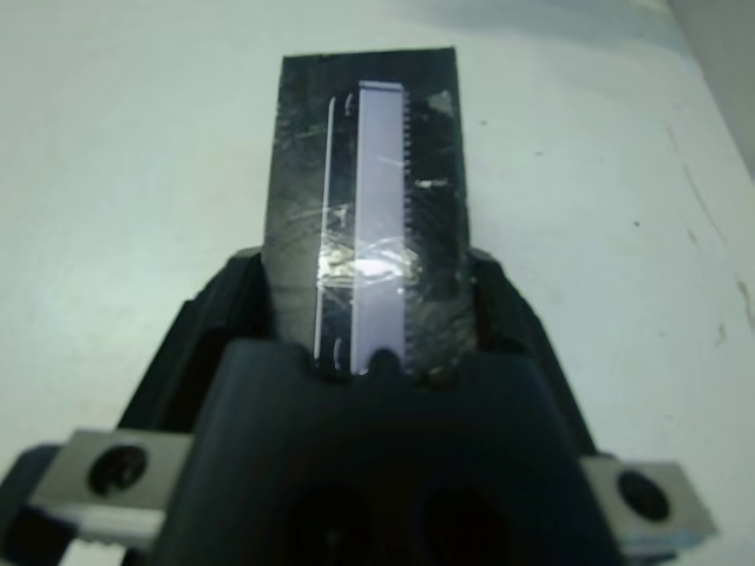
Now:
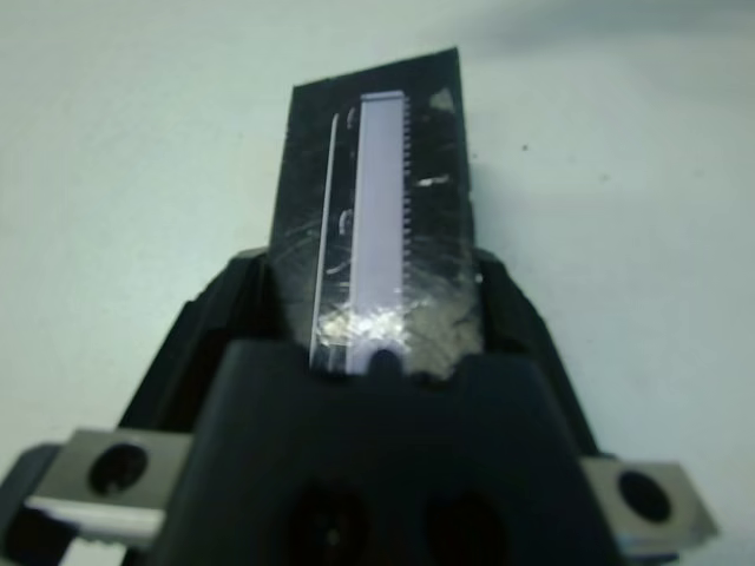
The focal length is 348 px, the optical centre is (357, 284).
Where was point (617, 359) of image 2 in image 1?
[526, 261]
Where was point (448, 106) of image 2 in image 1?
moved
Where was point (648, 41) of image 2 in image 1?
[569, 58]
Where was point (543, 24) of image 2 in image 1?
[496, 33]
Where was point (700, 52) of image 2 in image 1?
[605, 71]
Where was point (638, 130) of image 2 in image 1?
[554, 118]
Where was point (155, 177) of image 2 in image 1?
[180, 93]
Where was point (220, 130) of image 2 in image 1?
[238, 65]
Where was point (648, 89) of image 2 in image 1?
[564, 91]
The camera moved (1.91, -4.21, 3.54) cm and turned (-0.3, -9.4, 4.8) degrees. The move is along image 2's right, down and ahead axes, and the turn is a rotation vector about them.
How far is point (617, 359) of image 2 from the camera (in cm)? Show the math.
In image 1: (526, 261)
Lens distortion: small
With the camera's turn undone = (526, 261) rotated by (0.3, 9.4, -4.8) degrees = (600, 239)
Parallax in y = 239 - 359 = -120 px
Pixels from centre = 239 - 284 = -45 px
Depth = (focal length · move down - pixels from centre · move ahead) / parallax = (348 · (-4.21) - (-45) · 3.54) / (-120) = (-1465.08 - (-159.3)) / (-120) = -1305.78 / (-120) = 10.9 cm
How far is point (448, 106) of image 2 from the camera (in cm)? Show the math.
In image 1: it moved, so can't triangulate
Depth by eye ≈ 10.2 cm
